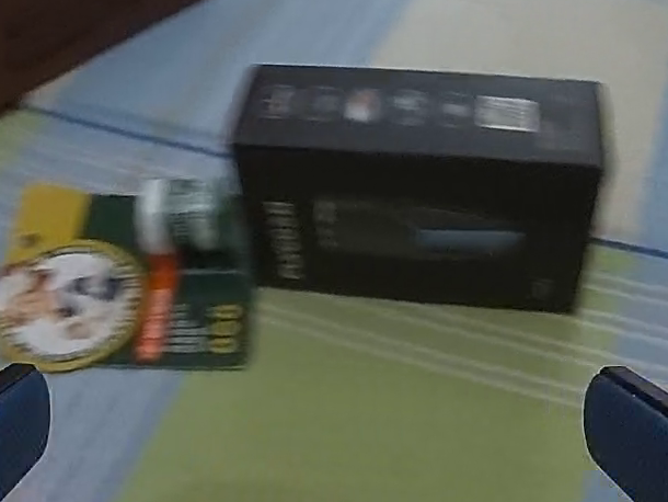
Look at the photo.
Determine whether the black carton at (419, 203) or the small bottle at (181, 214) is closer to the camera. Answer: black carton
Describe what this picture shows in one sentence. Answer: A black box and a green and yellow card package with a small white and green item on it rest on a blue, green and cream patterned cloth, with two dark gripper tips at the bottom edges.
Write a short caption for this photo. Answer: Two packaged products on patterned fabric
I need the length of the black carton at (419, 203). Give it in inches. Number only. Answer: 4.8
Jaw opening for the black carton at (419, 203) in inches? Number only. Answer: 3.4
